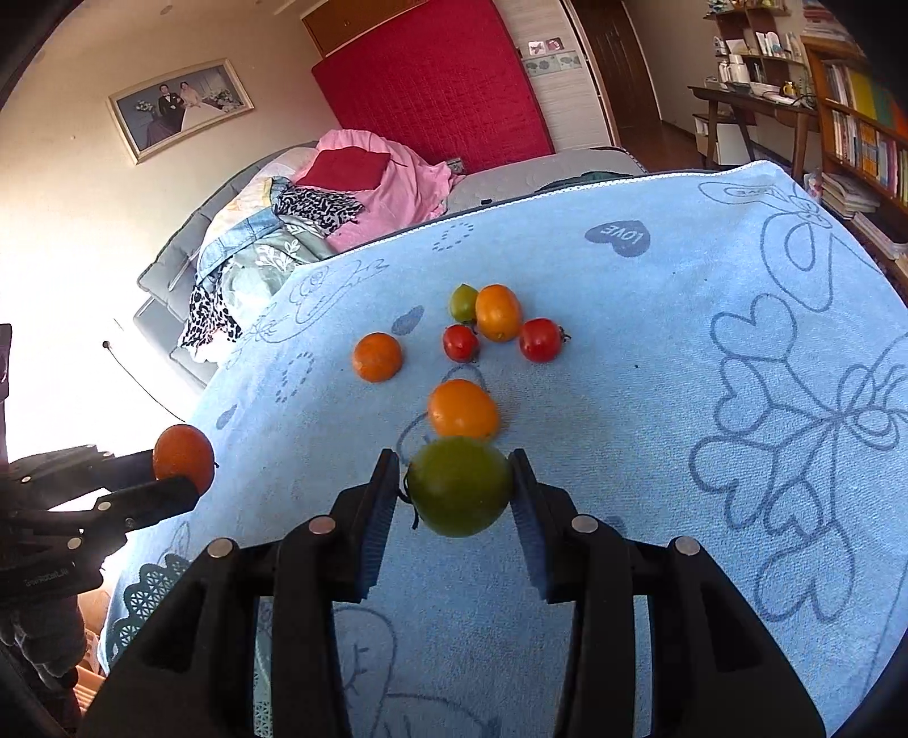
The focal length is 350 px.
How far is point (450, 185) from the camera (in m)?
1.89
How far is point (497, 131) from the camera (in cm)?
238.3
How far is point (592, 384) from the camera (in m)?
0.20
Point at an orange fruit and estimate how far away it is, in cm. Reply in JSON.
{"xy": [376, 357], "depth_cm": 26.1}
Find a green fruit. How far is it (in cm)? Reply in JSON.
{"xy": [458, 480], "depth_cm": 10.2}
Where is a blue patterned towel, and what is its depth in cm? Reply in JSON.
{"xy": [726, 393], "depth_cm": 15.0}
